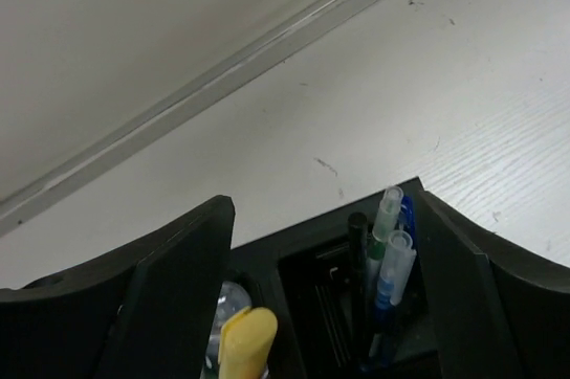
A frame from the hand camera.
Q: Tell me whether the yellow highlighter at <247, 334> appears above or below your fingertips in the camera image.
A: below
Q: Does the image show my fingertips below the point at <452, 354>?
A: no
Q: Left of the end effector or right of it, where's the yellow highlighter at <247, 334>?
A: left
